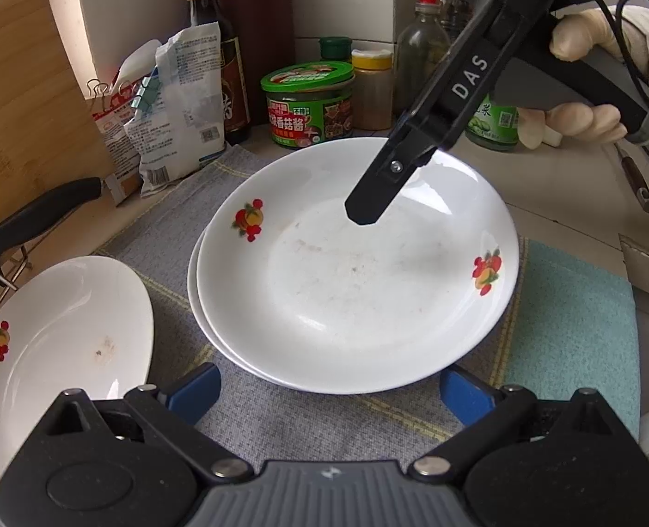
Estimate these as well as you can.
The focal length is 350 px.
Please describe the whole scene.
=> White plates decorated with small fruit designs sit on a kitchen counter, two of them stacked on a gray cloth and another at the left. Behind them are jars, bottles, a green-lidded container and some packets. Black gripper jaws with blue pads are at the bottom, and a black arm marked DAS reaches in from the upper right beside a gloved hand.
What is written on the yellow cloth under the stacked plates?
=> The cloth under the stacked plates is gray, not yellow, and no writing is visible on it.
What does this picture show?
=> It shows white plates on a cloth-covered kitchen counter, with a black gripper in front and another black device reaching in from the upper right.
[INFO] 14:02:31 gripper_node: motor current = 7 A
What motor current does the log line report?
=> The log line reports a motor current of 7 A.
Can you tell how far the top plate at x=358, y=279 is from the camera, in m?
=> 0.201 m.
